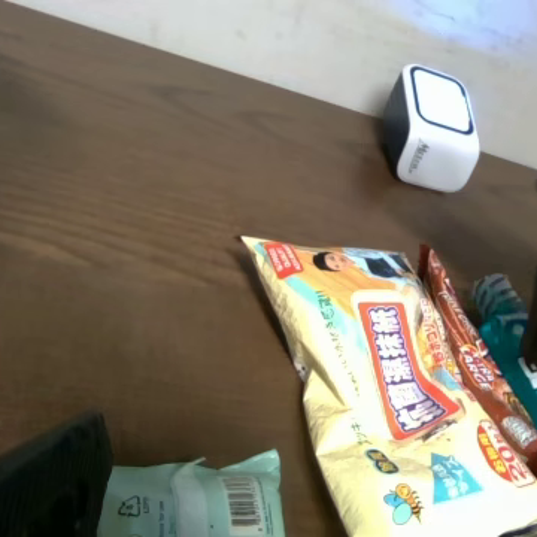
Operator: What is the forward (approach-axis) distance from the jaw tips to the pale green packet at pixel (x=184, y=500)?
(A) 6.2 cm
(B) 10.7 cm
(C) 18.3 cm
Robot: A
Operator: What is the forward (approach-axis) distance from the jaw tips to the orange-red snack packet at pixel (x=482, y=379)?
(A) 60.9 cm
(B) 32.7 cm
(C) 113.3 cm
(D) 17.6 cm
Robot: D
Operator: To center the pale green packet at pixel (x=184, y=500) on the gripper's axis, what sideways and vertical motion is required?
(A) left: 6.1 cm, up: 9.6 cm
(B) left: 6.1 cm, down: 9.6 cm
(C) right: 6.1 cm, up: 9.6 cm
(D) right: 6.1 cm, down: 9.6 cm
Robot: B
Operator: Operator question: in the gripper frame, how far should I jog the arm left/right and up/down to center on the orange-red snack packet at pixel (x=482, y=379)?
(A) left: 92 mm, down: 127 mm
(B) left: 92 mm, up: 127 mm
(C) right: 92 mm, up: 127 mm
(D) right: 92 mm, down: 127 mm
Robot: D
